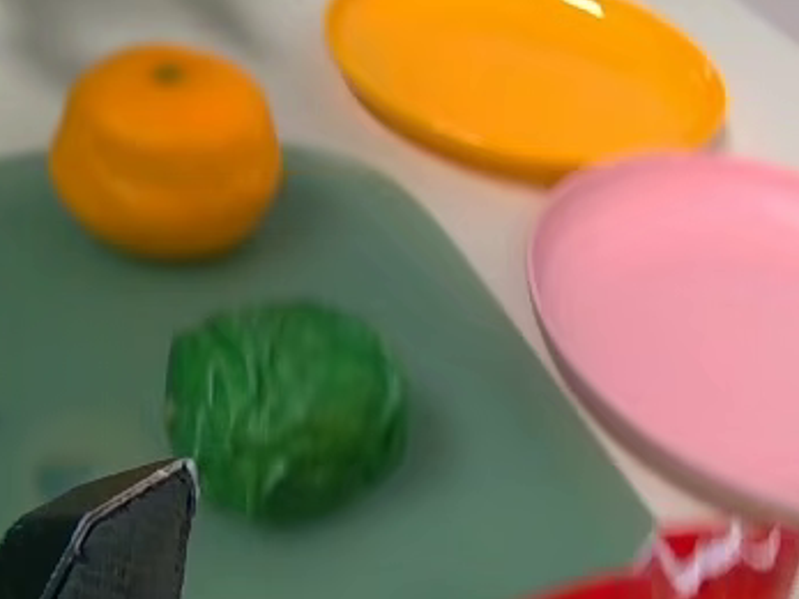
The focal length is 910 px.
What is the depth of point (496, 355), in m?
0.313
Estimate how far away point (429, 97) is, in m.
0.425
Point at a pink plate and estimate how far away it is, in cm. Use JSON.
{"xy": [735, 307], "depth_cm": 35.6}
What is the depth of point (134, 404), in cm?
27.0
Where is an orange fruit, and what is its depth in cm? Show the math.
Position in the image: (166, 153)
Endpoints: (62, 114), (274, 192)
Size in the image = sqrt((274 - 62)^2 + (192 - 114)^2) = 226 px
Actual size ≈ 6.8 cm
Depth = focal length * actual size / size in the image = 910 * 6.8 / 226 = 27.4 cm
